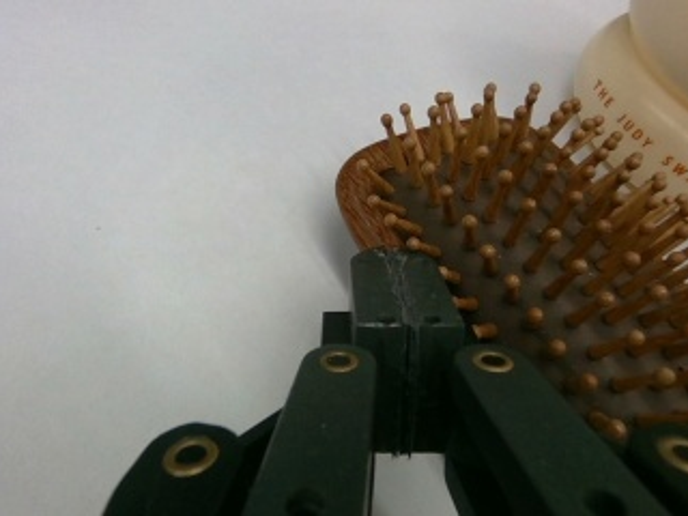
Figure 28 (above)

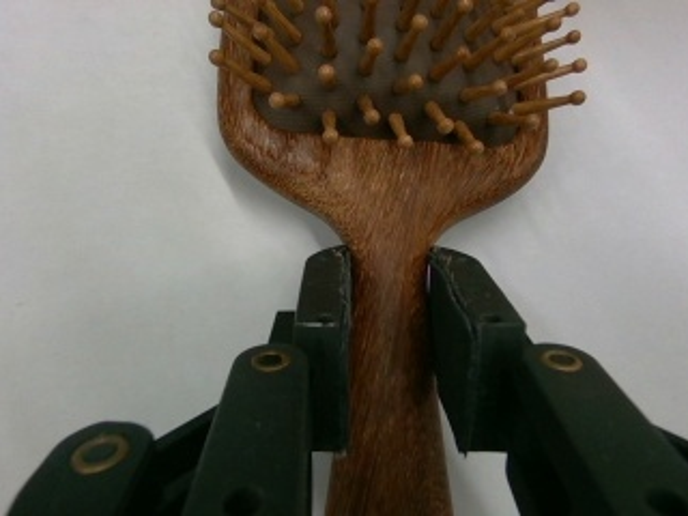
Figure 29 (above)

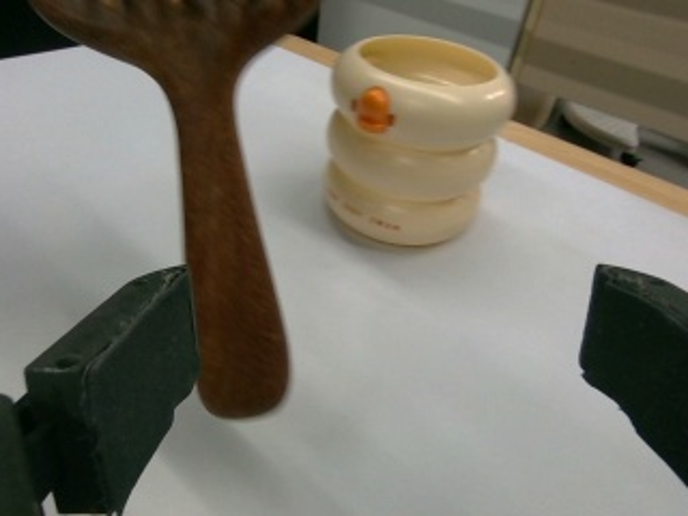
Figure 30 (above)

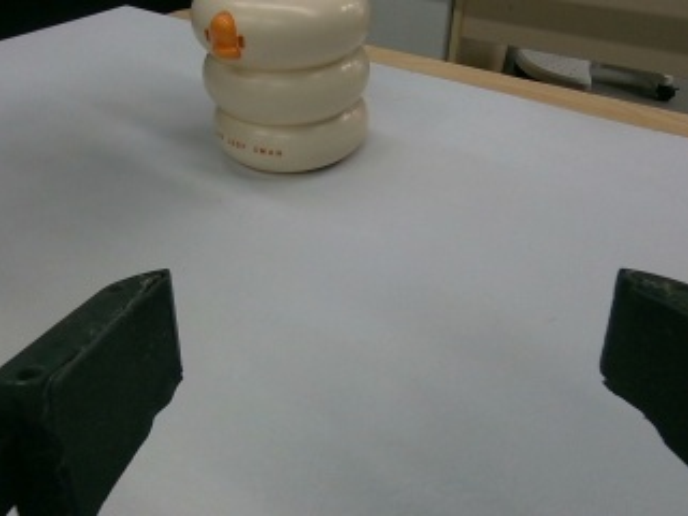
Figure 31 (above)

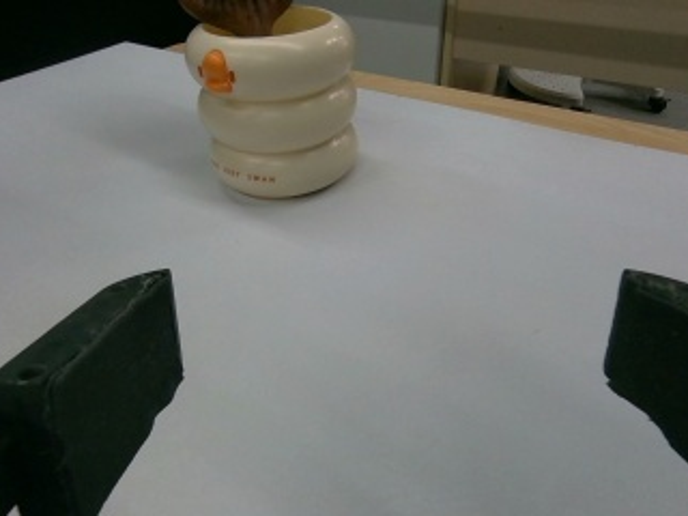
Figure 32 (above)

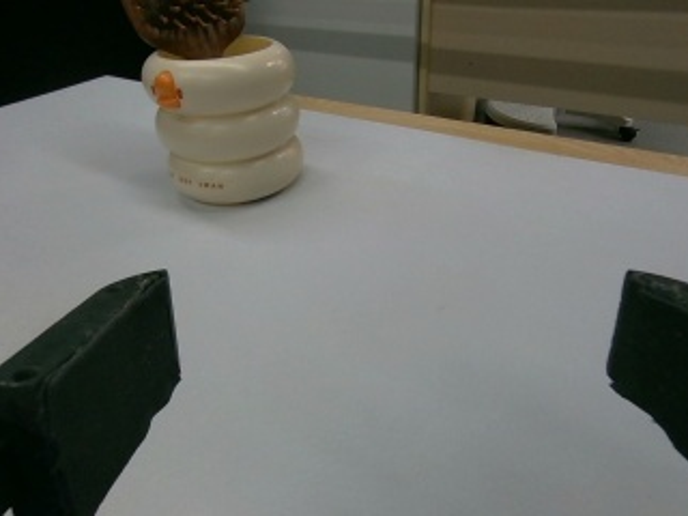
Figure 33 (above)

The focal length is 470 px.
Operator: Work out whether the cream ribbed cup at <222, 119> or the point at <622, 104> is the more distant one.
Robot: the point at <622, 104>
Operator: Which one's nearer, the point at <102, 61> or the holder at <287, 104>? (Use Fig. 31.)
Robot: the holder at <287, 104>
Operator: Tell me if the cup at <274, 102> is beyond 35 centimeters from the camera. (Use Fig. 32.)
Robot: no
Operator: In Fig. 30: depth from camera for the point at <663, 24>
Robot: 110.6 centimeters
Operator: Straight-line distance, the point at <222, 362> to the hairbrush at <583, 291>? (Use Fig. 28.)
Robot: 8.2 centimeters
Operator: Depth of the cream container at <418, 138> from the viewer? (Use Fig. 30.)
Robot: 23.5 centimeters
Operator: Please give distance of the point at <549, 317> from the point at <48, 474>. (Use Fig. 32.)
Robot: 21.5 centimeters
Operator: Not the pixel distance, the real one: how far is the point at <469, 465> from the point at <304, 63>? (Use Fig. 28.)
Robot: 15.3 centimeters
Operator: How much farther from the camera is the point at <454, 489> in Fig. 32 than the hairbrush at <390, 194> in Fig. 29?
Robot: 6.7 centimeters
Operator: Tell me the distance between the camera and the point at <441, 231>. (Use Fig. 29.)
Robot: 9.9 centimeters
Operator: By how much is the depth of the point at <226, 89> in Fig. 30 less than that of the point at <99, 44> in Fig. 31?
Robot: 34.3 centimeters
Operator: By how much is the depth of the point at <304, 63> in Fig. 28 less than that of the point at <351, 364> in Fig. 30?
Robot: 4.5 centimeters
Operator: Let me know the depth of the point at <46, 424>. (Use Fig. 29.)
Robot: 10.2 centimeters
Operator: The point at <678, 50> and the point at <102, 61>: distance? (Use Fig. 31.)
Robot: 129.5 centimeters
